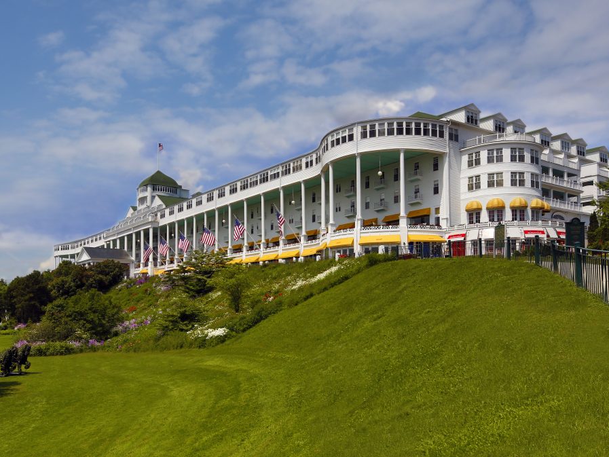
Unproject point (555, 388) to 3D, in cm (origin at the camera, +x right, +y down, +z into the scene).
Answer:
(438, 279, 941)

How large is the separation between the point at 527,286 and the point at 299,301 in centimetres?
1723

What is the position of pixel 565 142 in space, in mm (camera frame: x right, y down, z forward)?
(36618, -12108, 75882)

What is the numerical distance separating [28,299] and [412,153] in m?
51.4

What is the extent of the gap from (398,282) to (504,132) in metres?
41.8

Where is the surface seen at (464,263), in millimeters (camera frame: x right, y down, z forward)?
(7579, 1638, 25545)

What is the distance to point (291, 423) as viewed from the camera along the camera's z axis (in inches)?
506

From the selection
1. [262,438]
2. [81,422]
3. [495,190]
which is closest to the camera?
[262,438]

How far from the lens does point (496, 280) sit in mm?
19685

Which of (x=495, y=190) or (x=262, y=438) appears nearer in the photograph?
(x=262, y=438)

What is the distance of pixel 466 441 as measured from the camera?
873 cm

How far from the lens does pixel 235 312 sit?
1524 inches

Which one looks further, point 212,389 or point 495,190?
point 495,190

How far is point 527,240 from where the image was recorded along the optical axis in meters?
27.0

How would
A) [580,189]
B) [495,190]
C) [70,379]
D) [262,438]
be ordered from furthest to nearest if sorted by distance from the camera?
[580,189] > [495,190] > [70,379] > [262,438]

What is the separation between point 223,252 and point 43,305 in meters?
29.2

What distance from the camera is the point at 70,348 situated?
39.4 meters

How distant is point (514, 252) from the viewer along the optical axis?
84.7 ft

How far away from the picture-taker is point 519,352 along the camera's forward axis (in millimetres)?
11555

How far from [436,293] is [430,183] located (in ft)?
123

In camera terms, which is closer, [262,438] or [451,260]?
[262,438]

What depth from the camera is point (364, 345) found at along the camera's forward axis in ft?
56.6

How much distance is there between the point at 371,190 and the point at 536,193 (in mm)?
17963
